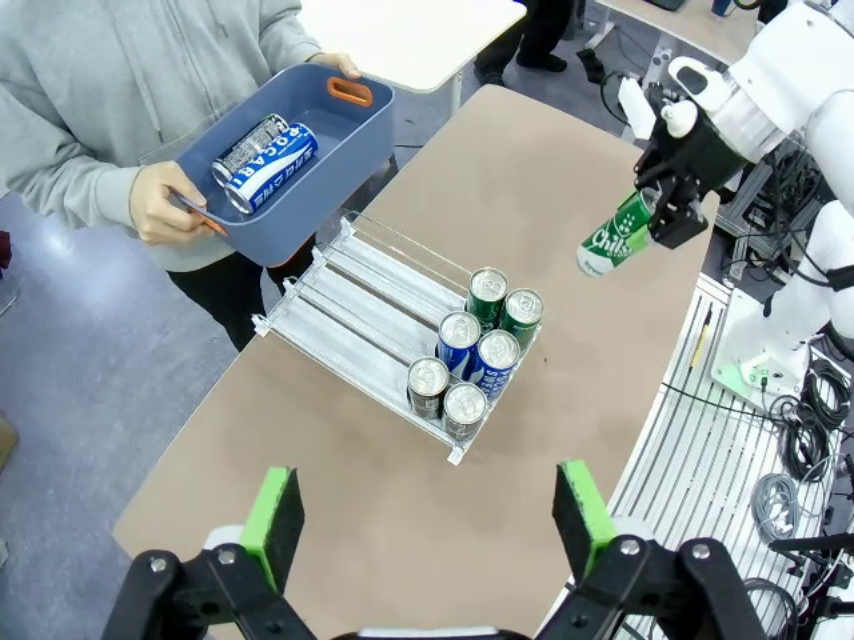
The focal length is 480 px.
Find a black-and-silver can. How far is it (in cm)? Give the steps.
Position in the image: (463, 419)
Endpoints: (445, 411), (486, 411)
Size in the image = 486 − 445 = 41 px
Actual size ≈ 5.0 cm
Depth = focal length × actual size / size in the image = 480 × 5.0 / 41 = 58.5 cm
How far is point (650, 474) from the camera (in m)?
0.78
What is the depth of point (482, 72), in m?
2.32
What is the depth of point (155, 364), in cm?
165.4
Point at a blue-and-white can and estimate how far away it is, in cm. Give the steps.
Position in the image: (497, 360)
Endpoints: (476, 355), (511, 372)
Size in the image = √((511 − 476)² + (372 − 355)²) = 39 px
Actual size ≈ 4.7 cm
Depth = focal length × actual size / size in the image = 480 × 4.7 / 39 = 57.8 cm
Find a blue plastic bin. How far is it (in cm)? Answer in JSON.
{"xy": [348, 114], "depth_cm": 65.1}
